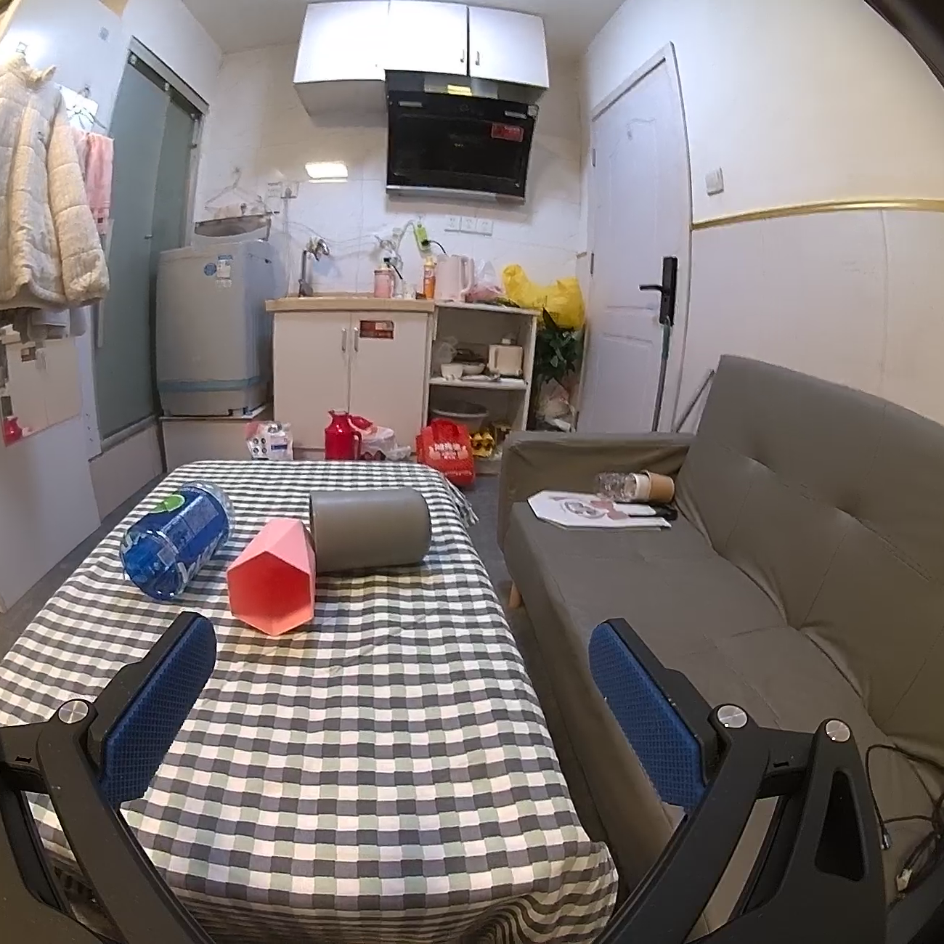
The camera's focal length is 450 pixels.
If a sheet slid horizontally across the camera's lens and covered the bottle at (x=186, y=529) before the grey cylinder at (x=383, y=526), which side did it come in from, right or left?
Left

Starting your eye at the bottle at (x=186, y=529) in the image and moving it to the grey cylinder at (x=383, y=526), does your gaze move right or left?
Right

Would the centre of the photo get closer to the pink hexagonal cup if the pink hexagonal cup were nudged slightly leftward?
No

